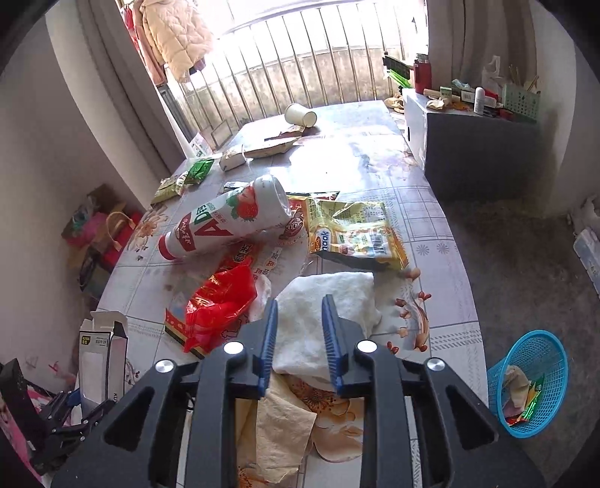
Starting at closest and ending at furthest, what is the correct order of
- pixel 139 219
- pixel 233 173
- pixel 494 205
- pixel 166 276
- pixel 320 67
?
pixel 166 276 → pixel 233 173 → pixel 494 205 → pixel 139 219 → pixel 320 67

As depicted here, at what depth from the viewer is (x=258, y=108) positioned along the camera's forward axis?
1.865 meters

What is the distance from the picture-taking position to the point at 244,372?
2.65 inches

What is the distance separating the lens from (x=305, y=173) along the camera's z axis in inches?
14.86

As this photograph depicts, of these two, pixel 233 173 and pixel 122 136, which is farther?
pixel 122 136

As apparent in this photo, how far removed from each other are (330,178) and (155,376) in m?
0.344

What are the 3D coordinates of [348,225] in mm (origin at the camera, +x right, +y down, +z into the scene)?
(53, -24, 240)

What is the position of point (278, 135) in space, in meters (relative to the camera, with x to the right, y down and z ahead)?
(-0.060, -0.323, 0.601)

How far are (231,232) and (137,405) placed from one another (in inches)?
9.11

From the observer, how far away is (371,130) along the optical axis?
1.508ft

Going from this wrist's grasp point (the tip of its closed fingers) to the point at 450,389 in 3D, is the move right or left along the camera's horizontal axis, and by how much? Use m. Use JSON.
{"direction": "right", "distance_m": 0.048}

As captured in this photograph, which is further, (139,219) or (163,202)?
(139,219)

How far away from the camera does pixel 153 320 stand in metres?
0.262

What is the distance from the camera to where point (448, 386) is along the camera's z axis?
52 mm

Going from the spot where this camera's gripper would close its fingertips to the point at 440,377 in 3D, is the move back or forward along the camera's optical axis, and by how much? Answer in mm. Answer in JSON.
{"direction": "back", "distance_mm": 73}

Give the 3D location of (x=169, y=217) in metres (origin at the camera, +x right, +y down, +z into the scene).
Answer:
(-0.268, -0.063, 0.416)

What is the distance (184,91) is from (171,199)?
2.059m

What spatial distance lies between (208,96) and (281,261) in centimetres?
226.5

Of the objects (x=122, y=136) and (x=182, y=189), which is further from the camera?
(x=122, y=136)

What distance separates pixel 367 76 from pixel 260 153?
70.20 inches

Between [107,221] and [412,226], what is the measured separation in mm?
1194

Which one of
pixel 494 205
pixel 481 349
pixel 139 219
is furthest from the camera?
pixel 139 219

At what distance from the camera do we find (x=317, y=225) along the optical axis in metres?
0.232

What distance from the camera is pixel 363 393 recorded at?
63 millimetres

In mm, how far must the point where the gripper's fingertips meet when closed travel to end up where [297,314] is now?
56

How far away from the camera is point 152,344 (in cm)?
23.8

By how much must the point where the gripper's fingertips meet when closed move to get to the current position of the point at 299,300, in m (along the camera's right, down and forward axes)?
(-0.001, 0.007, 0.059)
